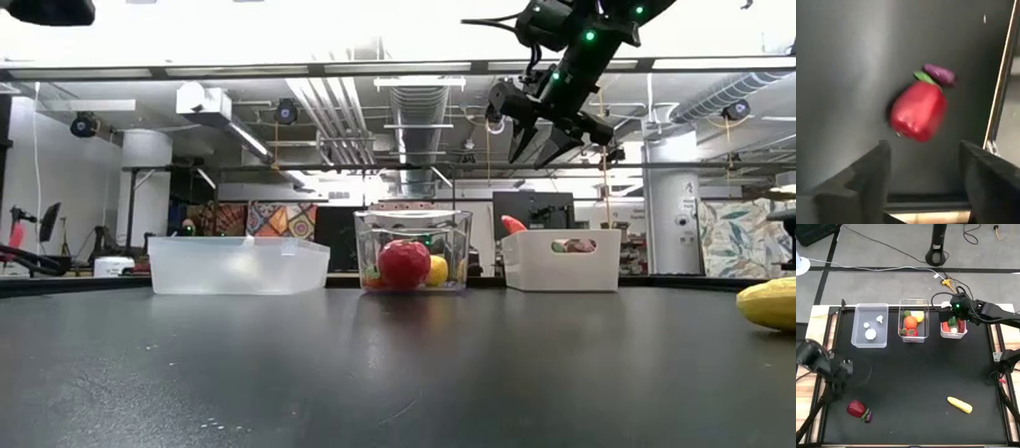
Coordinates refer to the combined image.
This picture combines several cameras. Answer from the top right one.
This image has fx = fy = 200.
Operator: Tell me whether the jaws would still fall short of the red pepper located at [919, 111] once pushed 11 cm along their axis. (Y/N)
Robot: Y
